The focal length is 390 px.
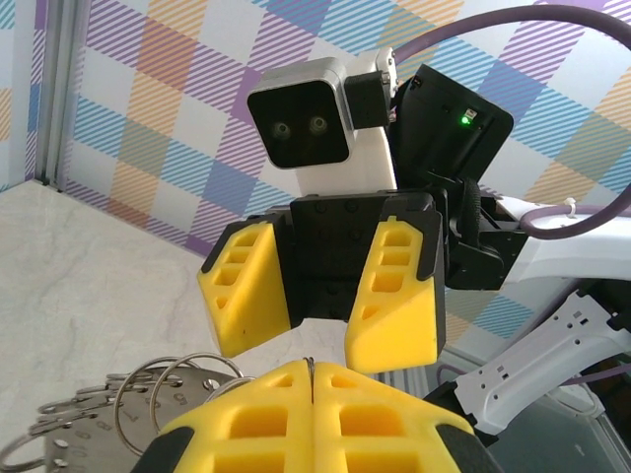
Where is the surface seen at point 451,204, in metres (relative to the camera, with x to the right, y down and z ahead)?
(0.097, -0.023, 0.265)

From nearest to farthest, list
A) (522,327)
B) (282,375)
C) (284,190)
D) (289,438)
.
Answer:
(289,438) → (282,375) → (284,190) → (522,327)

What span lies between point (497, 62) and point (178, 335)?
632 mm

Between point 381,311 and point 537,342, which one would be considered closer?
point 381,311

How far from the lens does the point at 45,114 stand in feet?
2.23

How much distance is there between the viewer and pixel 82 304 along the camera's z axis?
539mm

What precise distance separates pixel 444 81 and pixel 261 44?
47.4 cm

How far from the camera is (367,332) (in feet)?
0.40

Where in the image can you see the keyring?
[79,434]

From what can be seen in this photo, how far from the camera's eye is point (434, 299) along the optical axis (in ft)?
0.43

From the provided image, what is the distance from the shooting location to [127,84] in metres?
0.67

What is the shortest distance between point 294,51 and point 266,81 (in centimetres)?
49.8

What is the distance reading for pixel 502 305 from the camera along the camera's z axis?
0.78 meters

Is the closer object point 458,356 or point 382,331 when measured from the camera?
point 382,331

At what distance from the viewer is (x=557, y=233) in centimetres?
27.7

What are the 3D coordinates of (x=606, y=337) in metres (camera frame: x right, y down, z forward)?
(0.309, 0.104, 0.399)

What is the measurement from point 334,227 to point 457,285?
134 mm

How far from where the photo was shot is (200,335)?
0.58 meters
